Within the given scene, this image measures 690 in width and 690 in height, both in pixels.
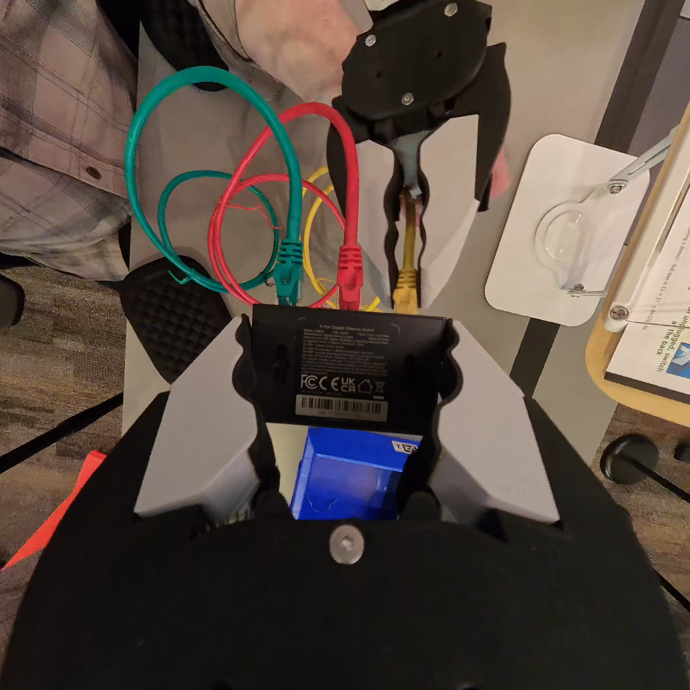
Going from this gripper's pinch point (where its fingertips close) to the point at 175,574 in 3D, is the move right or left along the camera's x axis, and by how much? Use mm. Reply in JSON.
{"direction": "left", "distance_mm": 28}

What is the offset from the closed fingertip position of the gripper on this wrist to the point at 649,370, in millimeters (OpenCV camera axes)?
(256, 36, 92)

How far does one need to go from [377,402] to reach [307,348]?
0.039 metres

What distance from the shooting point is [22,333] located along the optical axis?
1.162m

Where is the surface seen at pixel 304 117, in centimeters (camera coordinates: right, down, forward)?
(-5.1, -28.4, 36.1)

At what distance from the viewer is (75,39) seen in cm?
27.6

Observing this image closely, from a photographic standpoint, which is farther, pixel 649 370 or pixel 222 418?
pixel 649 370

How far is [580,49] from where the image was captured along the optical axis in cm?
35.0

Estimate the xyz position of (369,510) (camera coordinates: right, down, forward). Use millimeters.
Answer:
(42, 283, 493)

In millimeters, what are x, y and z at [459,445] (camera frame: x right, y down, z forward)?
(28, 25, 71)

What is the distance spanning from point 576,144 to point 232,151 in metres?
0.439

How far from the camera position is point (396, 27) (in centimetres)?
14.9

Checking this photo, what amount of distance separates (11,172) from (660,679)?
45.3cm

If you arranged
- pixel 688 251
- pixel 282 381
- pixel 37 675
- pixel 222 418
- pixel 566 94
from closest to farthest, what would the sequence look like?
pixel 37 675 < pixel 222 418 < pixel 282 381 < pixel 688 251 < pixel 566 94

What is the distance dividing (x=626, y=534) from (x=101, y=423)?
166.1 centimetres

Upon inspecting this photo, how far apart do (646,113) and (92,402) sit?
1.779 m

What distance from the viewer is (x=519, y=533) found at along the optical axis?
0.181 ft

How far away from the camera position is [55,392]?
1.219 metres

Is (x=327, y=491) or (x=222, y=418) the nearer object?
(x=222, y=418)

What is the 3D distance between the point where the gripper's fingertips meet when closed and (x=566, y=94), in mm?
456

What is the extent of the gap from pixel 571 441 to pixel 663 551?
5.878ft

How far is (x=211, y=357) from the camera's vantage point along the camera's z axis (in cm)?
10.0

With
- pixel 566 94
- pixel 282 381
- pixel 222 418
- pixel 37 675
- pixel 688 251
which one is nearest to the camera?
pixel 37 675

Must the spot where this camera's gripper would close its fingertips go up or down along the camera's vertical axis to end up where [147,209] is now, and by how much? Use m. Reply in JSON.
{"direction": "up", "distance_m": 0.164}

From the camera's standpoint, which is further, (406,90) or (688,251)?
(688,251)

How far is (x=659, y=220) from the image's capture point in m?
0.228

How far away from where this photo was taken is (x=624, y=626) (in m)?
0.044
